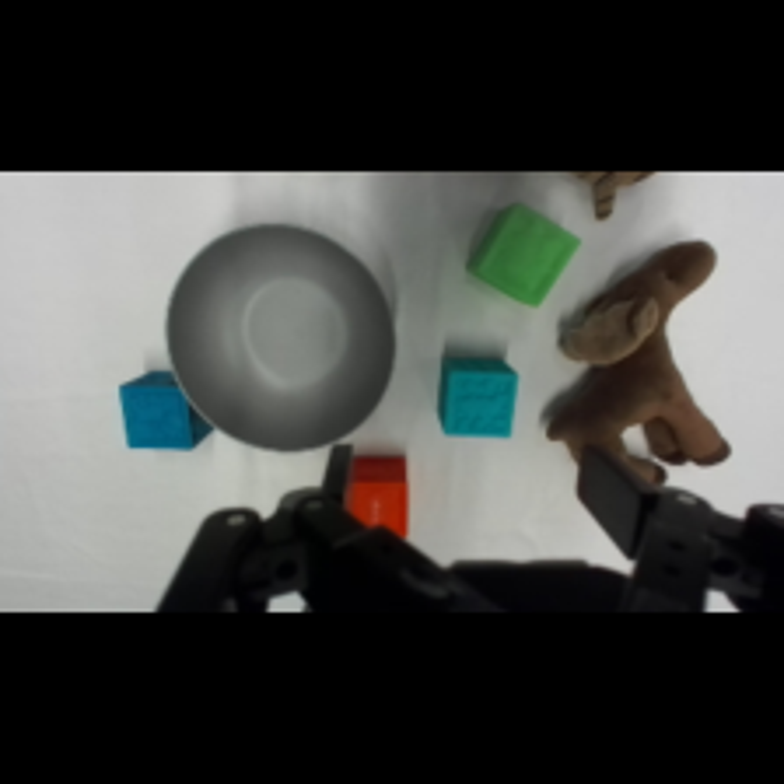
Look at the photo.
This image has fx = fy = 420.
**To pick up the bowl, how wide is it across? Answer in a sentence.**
I'd say 0.174 m.

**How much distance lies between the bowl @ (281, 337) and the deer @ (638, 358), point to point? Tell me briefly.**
~0.301 m

